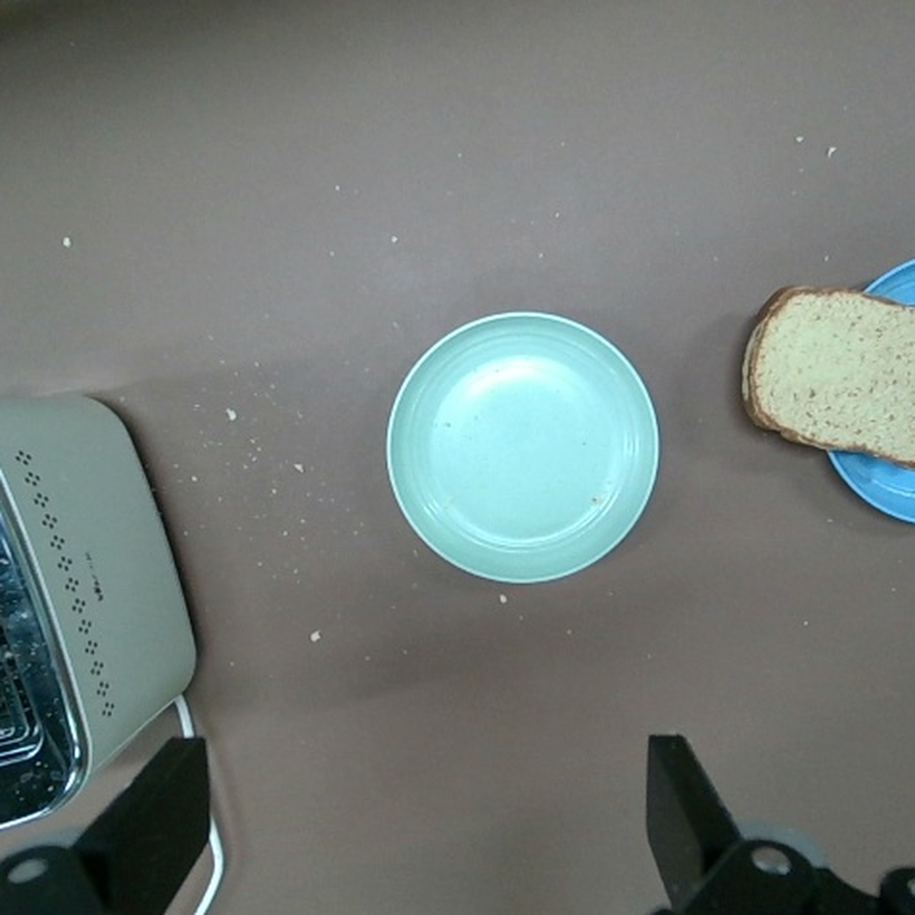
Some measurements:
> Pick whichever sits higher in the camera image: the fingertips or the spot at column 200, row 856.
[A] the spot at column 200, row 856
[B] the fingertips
[B] the fingertips
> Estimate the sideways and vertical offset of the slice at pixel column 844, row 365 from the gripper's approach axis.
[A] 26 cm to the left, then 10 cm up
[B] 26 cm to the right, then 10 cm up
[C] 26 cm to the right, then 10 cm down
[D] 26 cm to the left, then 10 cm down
[B] 26 cm to the right, then 10 cm up
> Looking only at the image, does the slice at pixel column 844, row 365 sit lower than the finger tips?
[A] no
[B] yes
[A] no
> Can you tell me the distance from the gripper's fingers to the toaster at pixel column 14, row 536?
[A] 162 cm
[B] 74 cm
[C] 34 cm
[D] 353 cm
[C] 34 cm
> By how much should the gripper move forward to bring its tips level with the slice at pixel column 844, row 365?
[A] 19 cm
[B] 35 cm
[B] 35 cm
